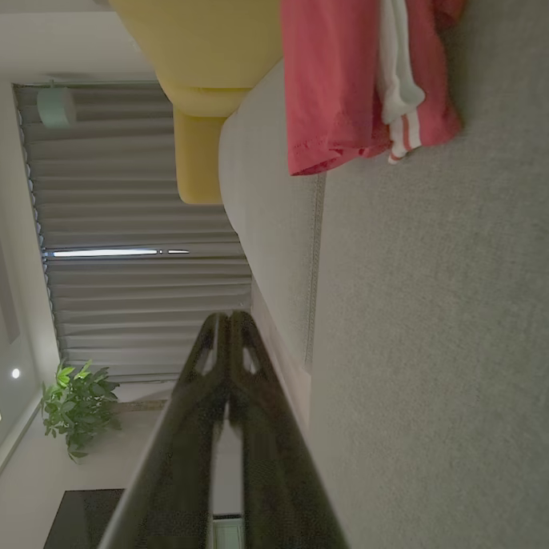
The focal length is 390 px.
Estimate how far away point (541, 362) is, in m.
0.134
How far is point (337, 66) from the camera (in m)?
0.187
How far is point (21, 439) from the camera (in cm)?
357.2
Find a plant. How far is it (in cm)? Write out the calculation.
Position in the image: (80, 398)
Endpoints: (57, 376), (100, 432)
Apparent size = sqrt((100 - 57)^2 + (432 - 376)^2) = 71 px
True size ≈ 63.2 cm
Distance from the camera = focal length * true size / apparent size = 390 * 63.2 / 71 = 347.2 cm
